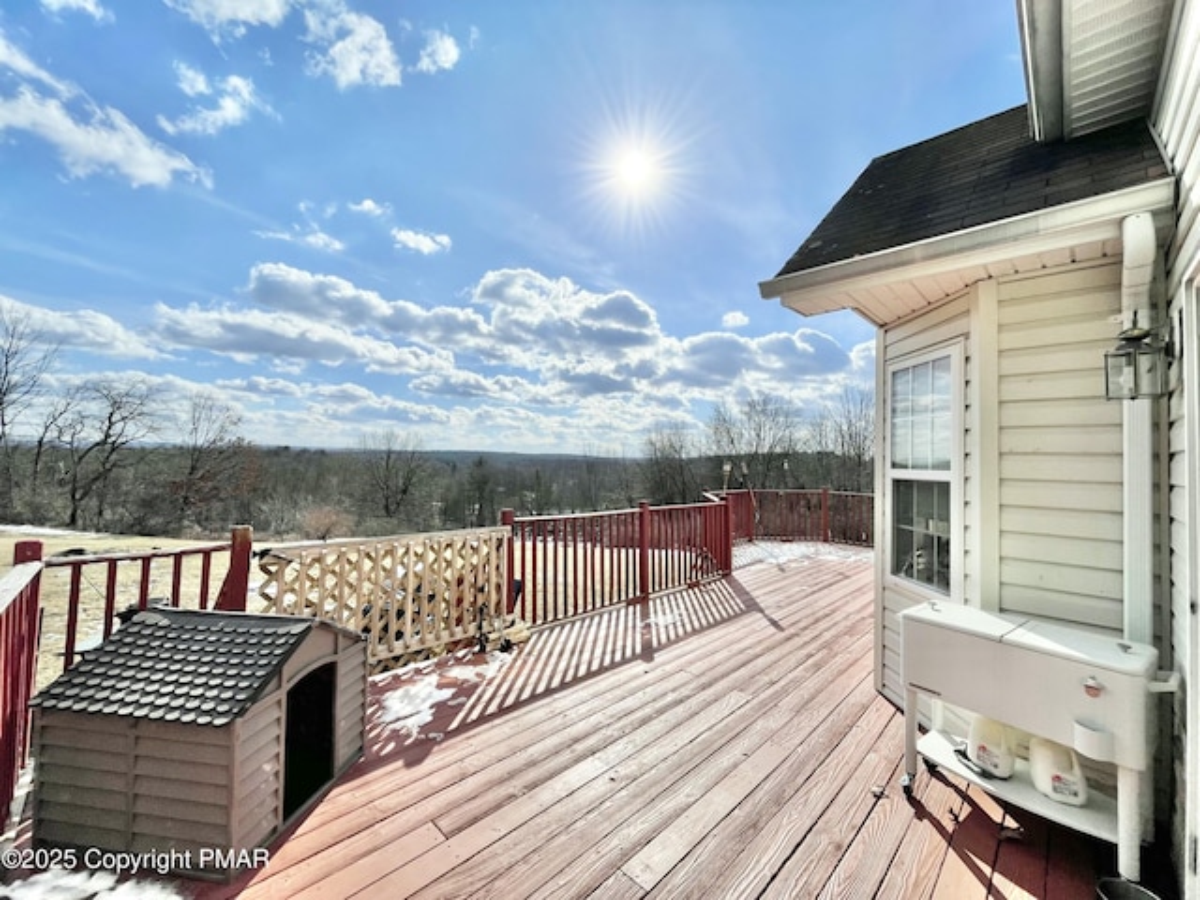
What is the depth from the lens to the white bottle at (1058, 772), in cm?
182.6
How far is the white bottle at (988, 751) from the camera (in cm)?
197.5
